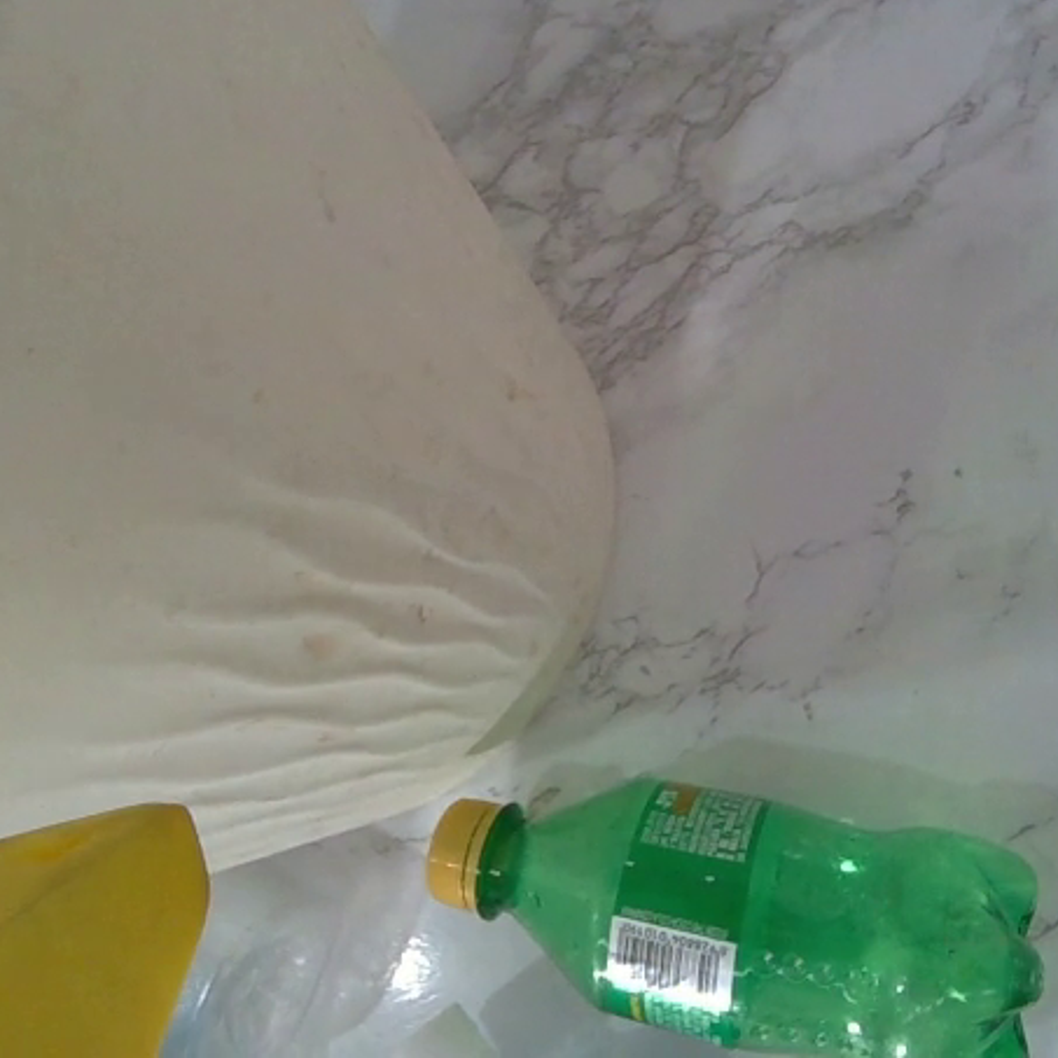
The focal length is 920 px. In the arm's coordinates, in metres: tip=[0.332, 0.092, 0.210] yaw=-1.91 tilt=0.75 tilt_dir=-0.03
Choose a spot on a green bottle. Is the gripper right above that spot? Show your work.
Green bottle: at (734, 919)
Spot straight below the gripper: (833, 800)
Gap right in the image: about -0.019 m
Gap up in the image: about -0.026 m
Image right, in the arm's axes = (cos(yaw), sin(yaw)) = (cos(-1.91), sin(-1.91)) = (-0.333, -0.943)
Image up, in the arm's axes = (-sin(yaw), cos(yaw)) = (0.943, -0.333)
Move = gap right * image right + gap up * image up = -0.019 * (-0.333, -0.943) + (-0.026) * (0.943, -0.333) = (-0.018, 0.027) m
Goal = tip + move = (0.332, 0.092) + (-0.018, 0.027) = (0.314, 0.119) m
Length of the move = sqrt((-0.018)^2 + 0.027^2) = 0.032 m
Lined up (within 0.02 m)? 0.032 >= 0.02, so no
